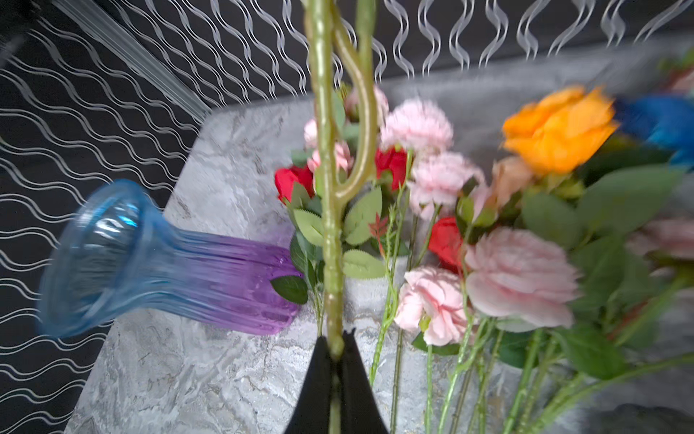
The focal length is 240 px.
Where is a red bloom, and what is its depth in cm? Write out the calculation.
Position in the image: (290, 175)
Edges: (276, 187), (312, 180)
Size in pixels = √((312 - 276)² + (187 - 180)²) = 37 px
Physical size ≈ 4.6 cm
Distance = focal length × physical size / size in pixels = 240 × 4.6 / 37 = 29.8 cm
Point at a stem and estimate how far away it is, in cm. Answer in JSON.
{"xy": [536, 339], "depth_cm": 18.6}
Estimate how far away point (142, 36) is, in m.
0.490
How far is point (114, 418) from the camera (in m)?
0.384
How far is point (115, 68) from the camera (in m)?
0.502
